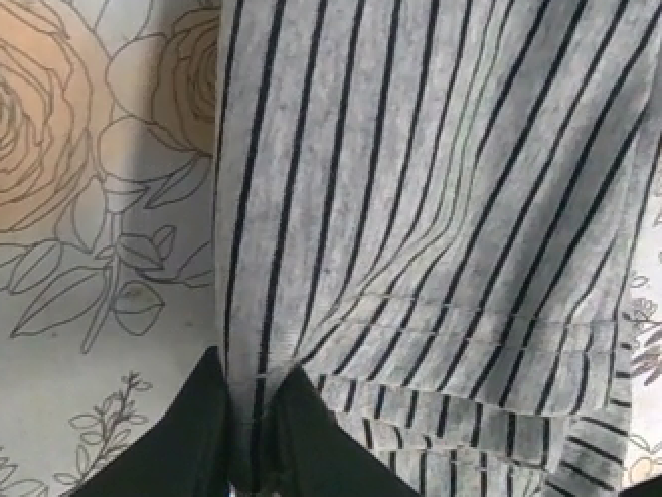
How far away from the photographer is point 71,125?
13.6cm

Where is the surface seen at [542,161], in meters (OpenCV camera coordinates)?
(0.041, -0.017, 0.174)

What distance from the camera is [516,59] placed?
16.8 centimetres

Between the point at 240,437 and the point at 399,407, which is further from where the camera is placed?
the point at 399,407

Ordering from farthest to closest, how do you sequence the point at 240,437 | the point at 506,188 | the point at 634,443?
the point at 634,443 → the point at 506,188 → the point at 240,437

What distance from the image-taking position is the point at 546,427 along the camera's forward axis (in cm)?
19.0

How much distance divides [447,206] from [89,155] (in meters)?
0.068

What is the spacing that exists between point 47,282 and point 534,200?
96 millimetres

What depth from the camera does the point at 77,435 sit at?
14.7cm

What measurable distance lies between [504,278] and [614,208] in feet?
0.086

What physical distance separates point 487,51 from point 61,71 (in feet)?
0.255

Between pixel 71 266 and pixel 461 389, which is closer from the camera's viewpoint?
pixel 71 266

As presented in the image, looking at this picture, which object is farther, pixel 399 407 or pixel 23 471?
pixel 399 407

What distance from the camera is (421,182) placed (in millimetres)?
160

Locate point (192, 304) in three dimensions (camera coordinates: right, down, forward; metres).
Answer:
(-0.025, 0.010, 0.154)

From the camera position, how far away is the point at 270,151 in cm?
14.3

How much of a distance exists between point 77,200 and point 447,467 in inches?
3.79

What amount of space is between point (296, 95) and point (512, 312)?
69 millimetres

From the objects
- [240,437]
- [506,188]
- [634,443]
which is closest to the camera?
[240,437]

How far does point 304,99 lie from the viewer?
143mm

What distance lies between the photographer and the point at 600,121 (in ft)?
0.565

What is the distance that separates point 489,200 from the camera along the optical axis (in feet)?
0.568

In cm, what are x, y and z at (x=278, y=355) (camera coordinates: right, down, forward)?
(-0.9, 1.8, 14.4)
